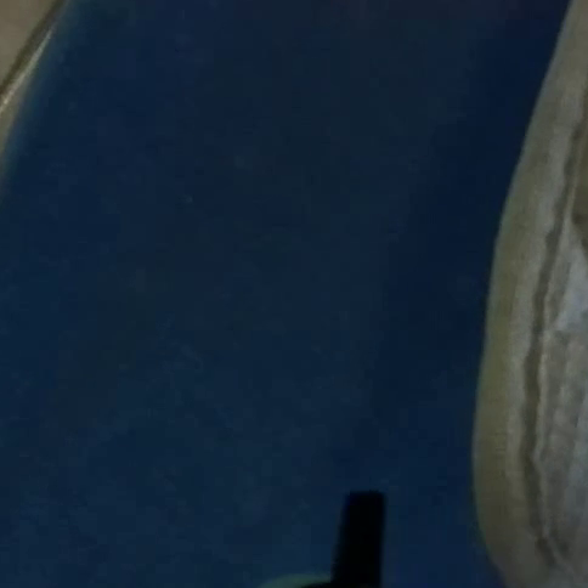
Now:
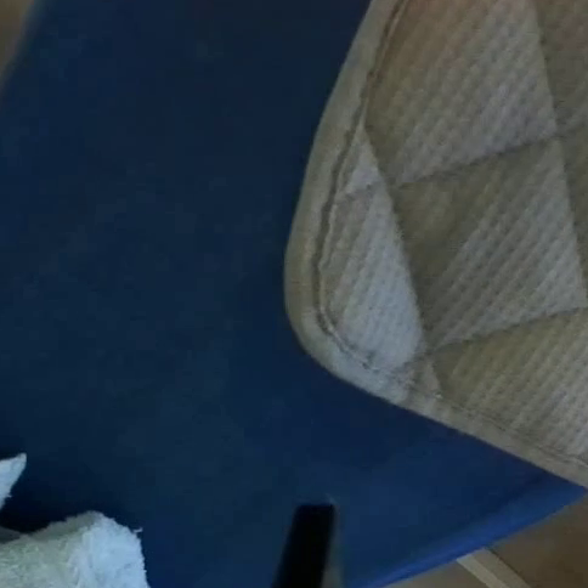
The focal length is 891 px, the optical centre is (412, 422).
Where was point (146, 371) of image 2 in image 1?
[204, 586]
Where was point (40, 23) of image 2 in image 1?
[27, 152]
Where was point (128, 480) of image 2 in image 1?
out of view
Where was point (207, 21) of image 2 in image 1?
[251, 119]
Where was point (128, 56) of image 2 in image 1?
[148, 179]
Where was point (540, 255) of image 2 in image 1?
out of view
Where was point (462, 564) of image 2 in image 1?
out of view
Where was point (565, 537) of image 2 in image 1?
out of view
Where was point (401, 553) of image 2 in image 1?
out of view
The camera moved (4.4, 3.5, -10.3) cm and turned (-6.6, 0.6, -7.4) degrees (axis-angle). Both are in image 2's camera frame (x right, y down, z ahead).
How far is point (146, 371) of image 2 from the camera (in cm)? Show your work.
In image 1: (204, 586)
Lens distortion: small
With the camera's turn undone = (204, 586) rotated by (6.6, -0.6, 7.4) degrees = (184, 454)
Disparity in y = 454 - 371 = 83 px
Pixels from centre = 454 - 422 = 32 px
Depth = (focal length · move down - pixels from centre · move ahead) / disparity = (891 · 3.5 - 32 · (-10.3)) / 83 = (3118.5 - (-329.6)) / 83 = 3448.1 / 83 = 41.5 cm
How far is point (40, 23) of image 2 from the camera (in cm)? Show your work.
In image 1: (27, 152)
Lens distortion: small
With the camera's turn undone = (27, 152) rotated by (6.6, -0.6, 7.4) degrees = (44, -17)
Disparity in y = -17 - 23 = -40 px
Pixels from centre = -17 - 422 = -439 px
Depth = (focal length · move down - pixels from centre · move ahead) / disparity = (891 · 3.5 - (-439) · (-10.3)) / (-40) = (3118.5 - 4521.7) / (-40) = -1403.2 / (-40) = 35.1 cm
